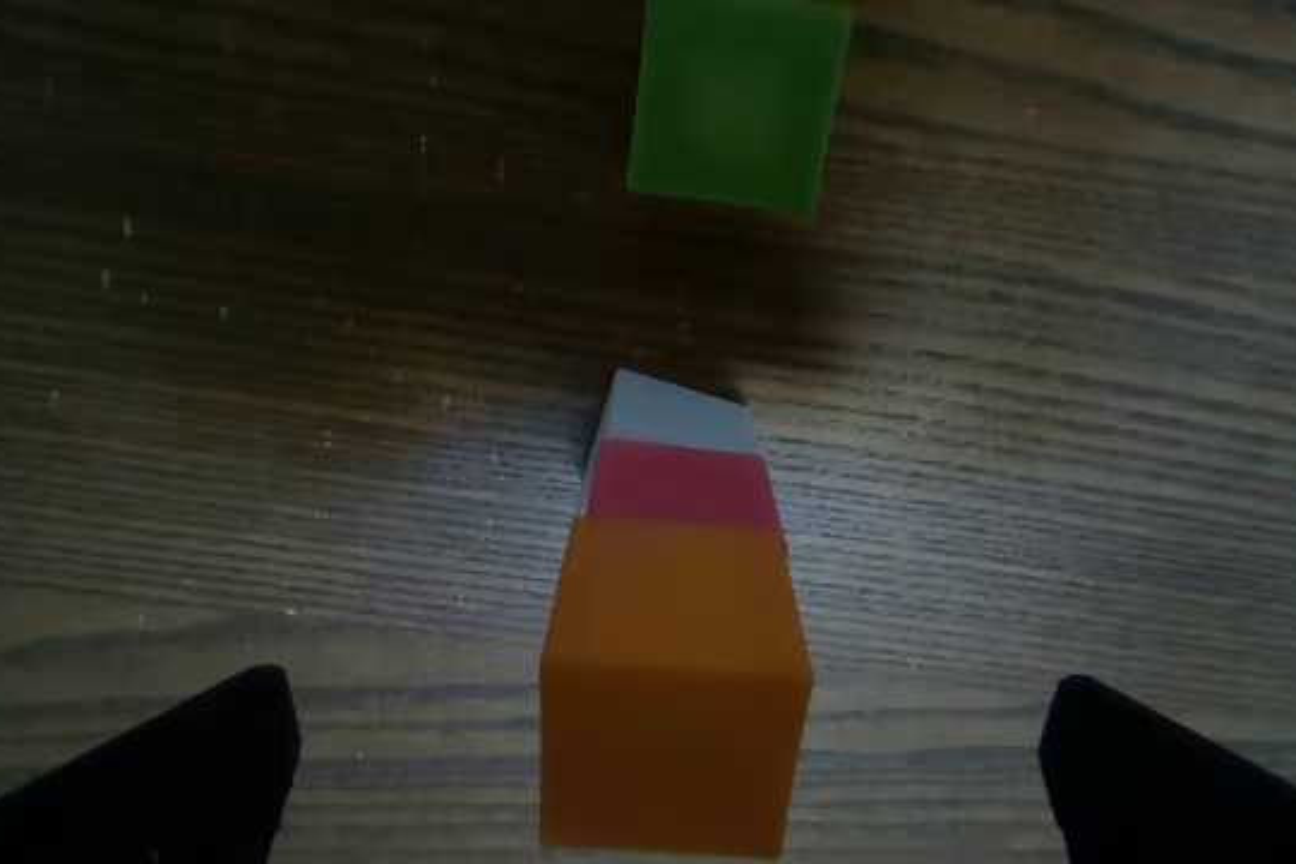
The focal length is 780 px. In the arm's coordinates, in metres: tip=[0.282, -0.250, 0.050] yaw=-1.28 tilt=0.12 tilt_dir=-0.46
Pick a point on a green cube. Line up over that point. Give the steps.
Green cube: pixel (740, 102)
Going straight down, the gripper lands at: (661, 721)
Offset right in the picture: about 0.012 m
Offset up in the picture: about 0.071 m
Picture right, in the arm's axes = (cos(yaw), sin(yaw)) = (cos(-1.28), sin(-1.28)) = (0.287, -0.958)
Picture up, in the arm's axes = (-sin(yaw), cos(yaw)) = (0.958, 0.287)
Move = offset right * picture right + offset up * picture up = 0.012 * (0.287, -0.958) + 0.071 * (0.958, 0.287) = (0.071, 0.009) m
Target = tip + move = (0.282, -0.250) + (0.071, 0.009) = (0.353, -0.241) m
Distance to move = sqrt(0.071^2 + 0.009^2) = 0.072 m
Lined up before moving (within 0.02 m)? 0.072 >= 0.02, so no
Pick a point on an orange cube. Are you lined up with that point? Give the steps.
Orange cube: pixel (678, 697)
Going straight down, the gripper lands at: (661, 721)
Offset right in the picture: about 0.002 m
Offset up in the picture: about 0.017 m
Picture right, in the arm's axes = (cos(yaw), sin(yaw)) = (cos(-1.28), sin(-1.28)) = (0.287, -0.958)
Picture up, in the arm's axes = (-sin(yaw), cos(yaw)) = (0.958, 0.287)
Move = offset right * picture right + offset up * picture up = 0.002 * (0.287, -0.958) + 0.017 * (0.958, 0.287) = (0.017, 0.003) m
Target = tip + move = (0.282, -0.250) + (0.017, 0.003) = (0.299, -0.247) m
Distance to move = sqrt(0.017^2 + 0.003^2) = 0.017 m
Lined up (within 0.02 m)? 0.017 < 0.02, so yes
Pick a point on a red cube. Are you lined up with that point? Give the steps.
Red cube: pixel (682, 488)
Going straight down, the gripper lands at: (661, 721)
Offset right in the picture: about 0.003 m
Offset up in the picture: about 0.022 m
Picture right, in the arm's axes = (cos(yaw), sin(yaw)) = (cos(-1.28), sin(-1.28)) = (0.287, -0.958)
Picture up, in the arm's axes = (-sin(yaw), cos(yaw)) = (0.958, 0.287)
Move = offset right * picture right + offset up * picture up = 0.003 * (0.287, -0.958) + 0.022 * (0.958, 0.287) = (0.022, 0.003) m
Target = tip + move = (0.282, -0.250) + (0.022, 0.003) = (0.304, -0.247) m
Distance to move = sqrt(0.022^2 + 0.003^2) = 0.022 m
Lined up (within 0.02 m)? 0.022 >= 0.02, so no
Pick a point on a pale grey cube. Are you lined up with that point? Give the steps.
Pale grey cube: pixel (678, 414)
Going straight down, the gripper lands at: (661, 721)
Offset right in the picture: about 0.004 m
Offset up in the picture: about 0.023 m
Picture right, in the arm's axes = (cos(yaw), sin(yaw)) = (cos(-1.28), sin(-1.28)) = (0.287, -0.958)
Picture up, in the arm's axes = (-sin(yaw), cos(yaw)) = (0.958, 0.287)
Move = offset right * picture right + offset up * picture up = 0.004 * (0.287, -0.958) + 0.023 * (0.958, 0.287) = (0.023, 0.003) m
Target = tip + move = (0.282, -0.250) + (0.023, 0.003) = (0.305, -0.247) m
Distance to move = sqrt(0.023^2 + 0.003^2) = 0.023 m
Lined up (within 0.02 m)? 0.023 >= 0.02, so no
